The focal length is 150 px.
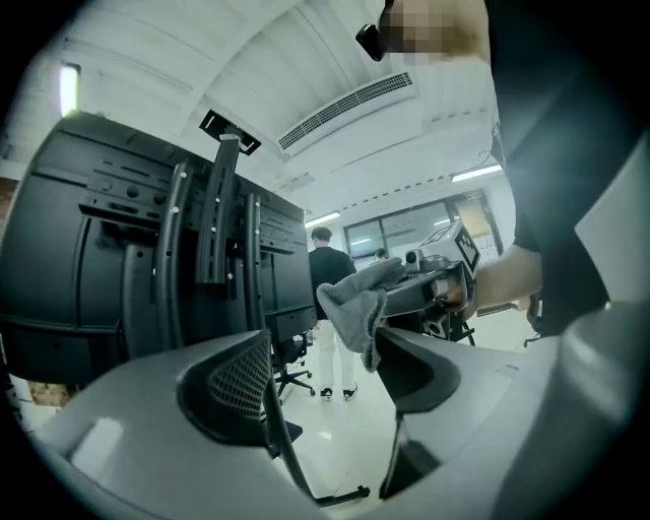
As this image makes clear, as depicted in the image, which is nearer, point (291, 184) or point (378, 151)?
point (378, 151)

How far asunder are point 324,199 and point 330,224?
1121 millimetres

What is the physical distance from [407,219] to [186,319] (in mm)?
4035

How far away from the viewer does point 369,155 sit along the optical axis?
1893 mm

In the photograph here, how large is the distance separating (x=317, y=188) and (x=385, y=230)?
199.5 centimetres

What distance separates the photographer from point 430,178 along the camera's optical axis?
2.569 m

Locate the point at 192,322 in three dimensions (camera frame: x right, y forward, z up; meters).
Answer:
(-0.337, 0.303, -0.169)

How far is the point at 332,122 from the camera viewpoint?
115.5 centimetres

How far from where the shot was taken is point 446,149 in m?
1.767

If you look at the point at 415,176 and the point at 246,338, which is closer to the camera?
the point at 246,338

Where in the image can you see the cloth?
(349,304)

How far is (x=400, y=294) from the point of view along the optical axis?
137 millimetres

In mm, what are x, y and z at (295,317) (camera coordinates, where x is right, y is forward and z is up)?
(-126, 626, -261)

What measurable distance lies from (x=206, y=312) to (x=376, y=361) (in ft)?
1.458

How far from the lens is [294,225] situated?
0.818 meters

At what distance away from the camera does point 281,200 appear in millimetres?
797

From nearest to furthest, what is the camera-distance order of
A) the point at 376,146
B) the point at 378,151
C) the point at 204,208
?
the point at 204,208 → the point at 376,146 → the point at 378,151

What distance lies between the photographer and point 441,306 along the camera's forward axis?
0.163 metres
